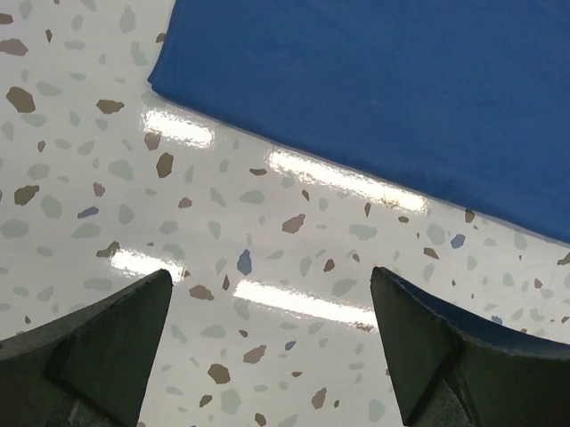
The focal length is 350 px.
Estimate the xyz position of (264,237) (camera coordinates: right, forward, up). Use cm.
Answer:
(-2.3, 29.4, -1.7)

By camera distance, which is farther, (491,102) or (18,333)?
(491,102)

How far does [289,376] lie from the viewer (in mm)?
308

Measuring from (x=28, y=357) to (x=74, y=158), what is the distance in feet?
0.797

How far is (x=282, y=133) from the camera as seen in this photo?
285 millimetres

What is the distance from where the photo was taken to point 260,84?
27.9cm

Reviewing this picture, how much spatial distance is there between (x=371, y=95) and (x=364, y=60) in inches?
1.16

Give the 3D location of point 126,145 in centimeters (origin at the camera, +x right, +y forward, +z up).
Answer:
(-12.9, 27.1, 5.6)

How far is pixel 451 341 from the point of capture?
0.079 metres

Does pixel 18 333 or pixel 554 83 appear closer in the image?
pixel 18 333

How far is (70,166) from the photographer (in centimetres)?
26.5

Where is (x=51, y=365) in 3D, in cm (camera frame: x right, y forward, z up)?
(-5.0, 7.1, -3.1)

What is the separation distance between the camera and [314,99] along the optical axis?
0.287 m

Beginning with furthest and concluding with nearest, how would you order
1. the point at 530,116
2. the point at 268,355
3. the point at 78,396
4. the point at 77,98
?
the point at 530,116 → the point at 268,355 → the point at 77,98 → the point at 78,396

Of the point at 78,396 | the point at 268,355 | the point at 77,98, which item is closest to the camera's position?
the point at 78,396

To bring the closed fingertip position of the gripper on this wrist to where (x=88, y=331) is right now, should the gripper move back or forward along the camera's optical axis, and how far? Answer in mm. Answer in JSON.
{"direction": "back", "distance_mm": 64}

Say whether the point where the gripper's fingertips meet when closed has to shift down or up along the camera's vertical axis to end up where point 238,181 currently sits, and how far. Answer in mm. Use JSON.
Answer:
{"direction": "up", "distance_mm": 54}

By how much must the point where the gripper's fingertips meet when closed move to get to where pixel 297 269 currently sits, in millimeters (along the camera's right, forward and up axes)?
(14, 153, -22)

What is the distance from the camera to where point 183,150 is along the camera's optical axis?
278 millimetres

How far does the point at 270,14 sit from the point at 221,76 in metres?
0.065

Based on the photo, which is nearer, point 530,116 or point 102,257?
point 102,257

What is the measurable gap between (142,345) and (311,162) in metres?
0.212

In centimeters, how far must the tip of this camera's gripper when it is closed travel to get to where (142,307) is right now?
5.3

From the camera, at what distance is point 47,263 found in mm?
268

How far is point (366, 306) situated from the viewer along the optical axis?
0.315 m

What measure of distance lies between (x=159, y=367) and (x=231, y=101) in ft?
0.745

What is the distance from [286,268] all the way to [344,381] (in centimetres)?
12.0
